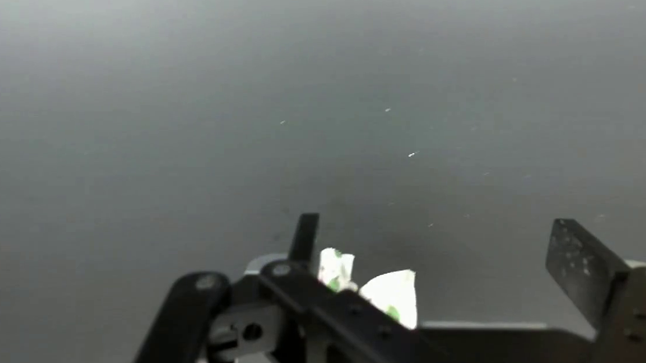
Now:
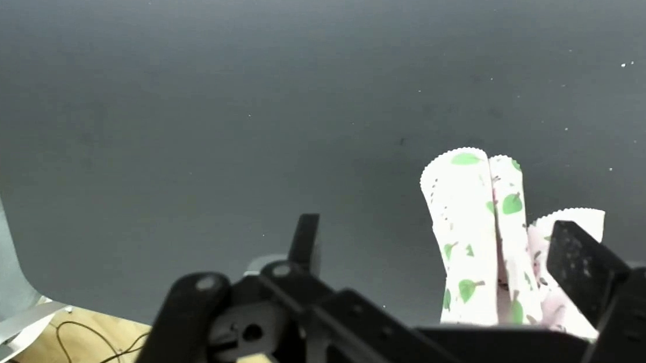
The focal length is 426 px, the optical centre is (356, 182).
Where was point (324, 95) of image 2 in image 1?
[210, 215]
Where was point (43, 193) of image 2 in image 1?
out of view
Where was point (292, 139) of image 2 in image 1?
[192, 254]
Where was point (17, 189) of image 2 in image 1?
out of view
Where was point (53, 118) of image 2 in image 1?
out of view
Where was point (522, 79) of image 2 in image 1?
[354, 173]
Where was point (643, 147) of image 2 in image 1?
[452, 202]
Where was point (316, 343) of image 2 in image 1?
on the gripper
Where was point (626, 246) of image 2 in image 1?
[467, 274]
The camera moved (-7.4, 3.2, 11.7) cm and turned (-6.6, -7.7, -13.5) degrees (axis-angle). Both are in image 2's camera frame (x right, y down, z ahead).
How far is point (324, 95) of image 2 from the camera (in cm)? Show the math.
Same point in image 1: (210, 215)
Lens distortion: small
With the camera's turn undone = (210, 215) rotated by (6.6, 7.7, 13.5) degrees = (273, 139)
Disparity in x = 273 - 324 = -51 px
Pixels from centre = 273 - 356 = -83 px
Depth = (focal length × move right - pixels from centre × move ahead) / disparity = (426 × (-7.4) - (-83) × 11.7) / (-51) = (-3152.4 - (-971.1)) / (-51) = -2181.3 / (-51) = 42.8 cm
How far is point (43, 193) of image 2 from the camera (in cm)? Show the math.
Same point in image 1: out of view, so can't triangulate
Depth by eye ≈ 57.4 cm
